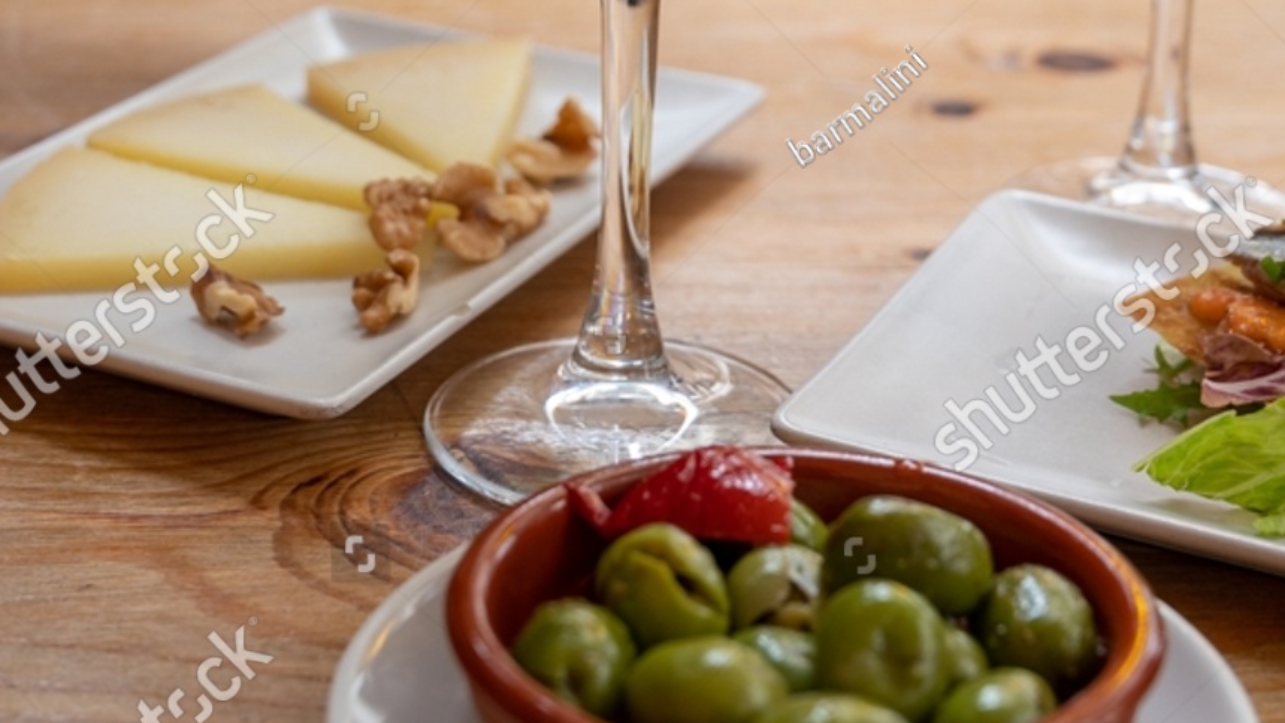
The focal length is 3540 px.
1. Camera-to-cheese wedge at 147,226 range?
68.7 centimeters
2. Where along the depth axis is the glass foot at 586,417, counting from the camera?
63.5 centimeters
3. How much distance separates the camera from the spot at pixel 21,436?
63.8 centimeters
4. What distance is the spot at pixel 552,441 from the camera at?
62.7 centimeters
5. The spot at pixel 534,690 is less than 24 centimeters from camera, true? Return a boolean.
false
6. How far from the camera would you say the spot at pixel 807,519 is?
54.2 centimeters
7. Distance between the spot at pixel 552,441 and the glass foot at 586,417 please
1.1 centimeters
